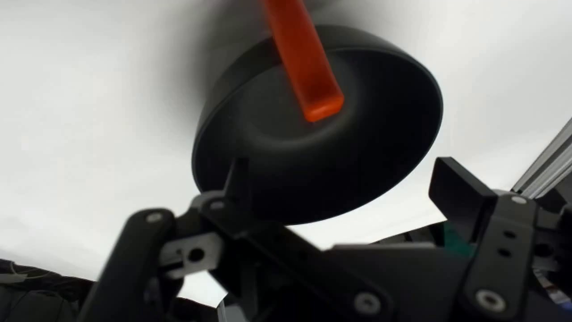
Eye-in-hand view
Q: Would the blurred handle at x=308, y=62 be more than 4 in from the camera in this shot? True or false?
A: True
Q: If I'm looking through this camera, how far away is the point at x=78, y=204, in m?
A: Roughly 0.300 m.
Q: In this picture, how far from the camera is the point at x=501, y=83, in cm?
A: Approximately 30.1 cm.
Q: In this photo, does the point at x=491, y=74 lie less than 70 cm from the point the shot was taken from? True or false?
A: True
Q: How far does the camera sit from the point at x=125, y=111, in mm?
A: Around 232 mm.
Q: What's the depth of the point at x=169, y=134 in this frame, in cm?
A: Estimated at 25.9 cm.
